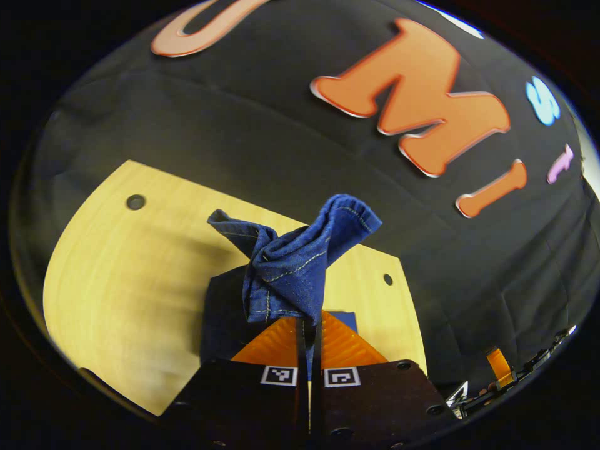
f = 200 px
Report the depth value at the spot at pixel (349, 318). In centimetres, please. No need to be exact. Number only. 50
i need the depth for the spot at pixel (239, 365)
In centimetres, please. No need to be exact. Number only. 6
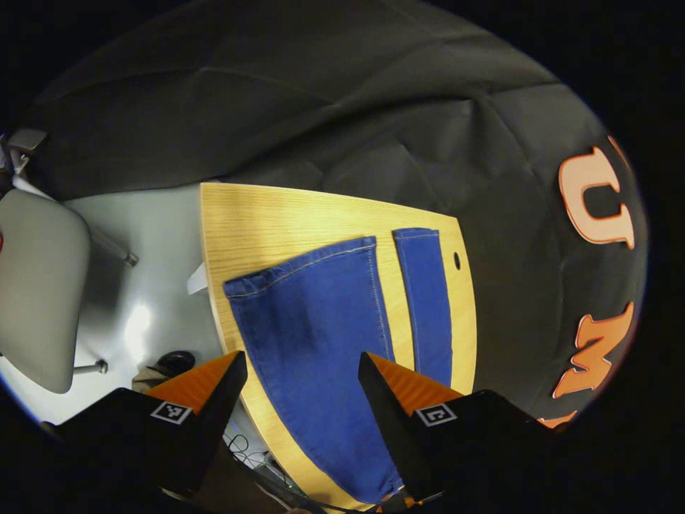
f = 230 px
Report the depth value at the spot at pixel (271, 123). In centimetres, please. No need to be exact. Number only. 57
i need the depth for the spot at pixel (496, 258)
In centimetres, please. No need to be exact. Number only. 63
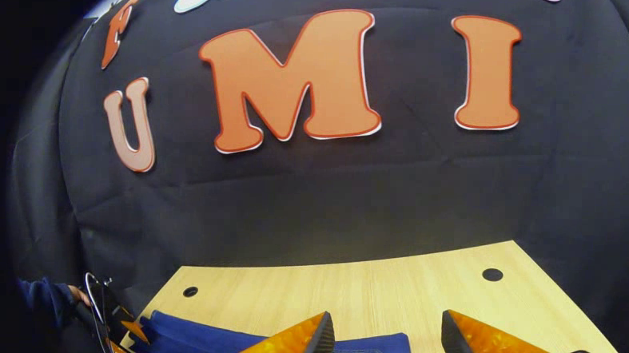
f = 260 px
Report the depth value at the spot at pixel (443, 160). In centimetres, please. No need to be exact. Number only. 51
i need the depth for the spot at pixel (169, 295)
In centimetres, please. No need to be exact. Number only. 60
